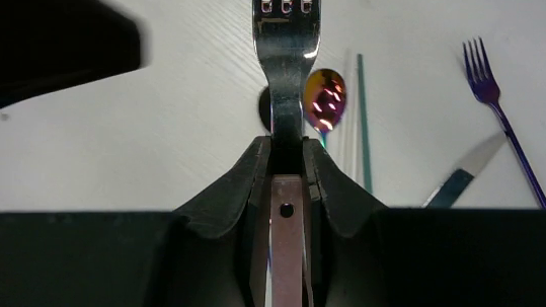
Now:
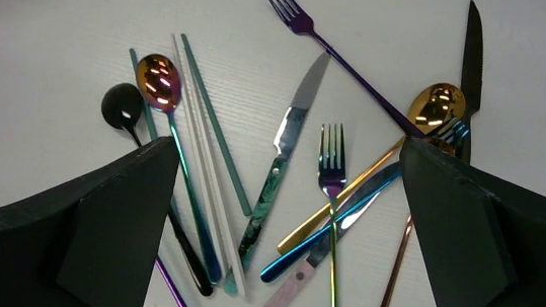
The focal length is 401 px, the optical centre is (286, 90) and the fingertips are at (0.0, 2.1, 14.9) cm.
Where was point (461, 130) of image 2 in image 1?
out of view
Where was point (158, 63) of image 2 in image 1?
[335, 87]
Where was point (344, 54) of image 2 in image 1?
[523, 143]
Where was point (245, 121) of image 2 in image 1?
[398, 171]
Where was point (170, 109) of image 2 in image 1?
[326, 131]
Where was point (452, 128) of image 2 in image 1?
out of view
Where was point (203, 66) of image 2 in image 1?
[370, 97]
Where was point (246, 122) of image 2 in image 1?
[399, 172]
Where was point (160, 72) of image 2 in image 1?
[333, 96]
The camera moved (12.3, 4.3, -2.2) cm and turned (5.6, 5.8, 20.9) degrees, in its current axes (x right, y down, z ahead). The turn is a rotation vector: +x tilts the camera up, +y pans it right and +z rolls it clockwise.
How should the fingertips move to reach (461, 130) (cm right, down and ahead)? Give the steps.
In image 1: out of view, so can't triangulate
Depth by eye: about 34.3 cm
Right of the camera = (x - centre x) * depth / focal length = (461 - 286) * 34.3 / 401 = 15.0 cm
Down from the camera = (y - centre y) * depth / focal length = (130 - 90) * 34.3 / 401 = 3.4 cm
From the fingertips = (right, down, depth) - fingertips = (15.0, 3.4, 34.3) - (0.0, 2.1, 14.9) = (15.0, 1.3, 19.4) cm
Between the fingers? no
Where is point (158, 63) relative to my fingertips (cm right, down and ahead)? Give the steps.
In image 1: (335, 87)
Lens distortion: small
Corrected for the turn = (335, 87) rotated by (-5.6, -5.8, -20.9) degrees = (298, 115)
Disparity in x = 298 - 158 = 140 px
Pixels from centre = 298 - 286 = 12 px
Depth = (focal length * move right - pixels from centre * move ahead) / disparity = (401 * 12.3 - 12 * (-2.2)) / 140 = (4932.3 - (-26.4)) / 140 = 4958.7 / 140 = 35.4 cm
Right of the camera = (x - centre x) * depth / focal length = (158 - 286) * 35.4 / 401 = -11.3 cm
Down from the camera = (y - centre y) * depth / focal length = (63 - 90) * 35.4 / 401 = -2.4 cm
From the fingertips = (right, down, depth) - fingertips = (-11.3, -2.4, 35.4) - (0.0, 2.1, 14.9) = (-11.3, -4.5, 20.5) cm
Between the fingers? no
